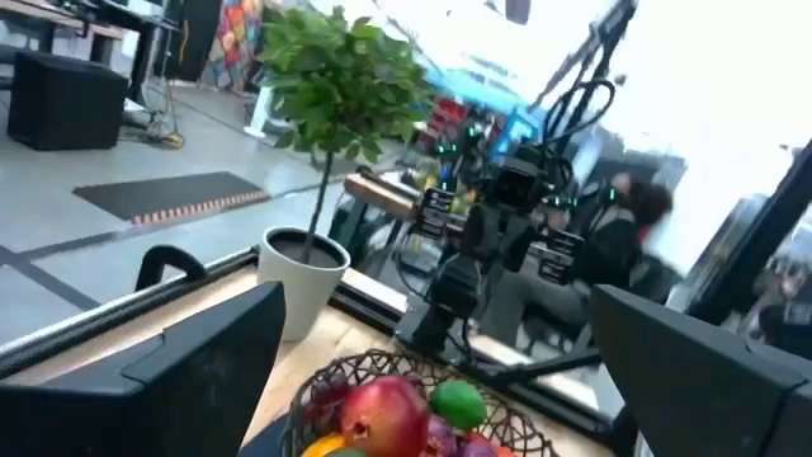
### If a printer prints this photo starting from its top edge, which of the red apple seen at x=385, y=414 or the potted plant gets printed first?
the potted plant

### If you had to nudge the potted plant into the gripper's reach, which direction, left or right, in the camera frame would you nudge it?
right

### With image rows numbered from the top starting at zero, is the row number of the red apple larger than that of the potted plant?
yes

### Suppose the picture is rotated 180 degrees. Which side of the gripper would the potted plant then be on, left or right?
right

